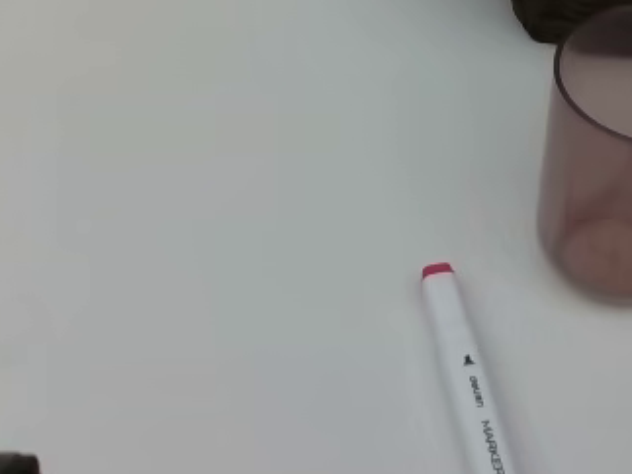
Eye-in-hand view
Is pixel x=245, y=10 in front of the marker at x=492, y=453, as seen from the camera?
no
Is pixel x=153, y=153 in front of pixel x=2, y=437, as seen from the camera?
no
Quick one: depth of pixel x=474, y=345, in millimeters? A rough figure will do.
387
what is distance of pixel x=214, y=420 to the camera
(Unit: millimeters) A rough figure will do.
385
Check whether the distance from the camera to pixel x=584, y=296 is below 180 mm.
no
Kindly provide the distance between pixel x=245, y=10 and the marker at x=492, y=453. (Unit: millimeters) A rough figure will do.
233
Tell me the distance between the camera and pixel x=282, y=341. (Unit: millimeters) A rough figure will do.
402
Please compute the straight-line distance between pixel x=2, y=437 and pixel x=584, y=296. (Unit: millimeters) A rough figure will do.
197
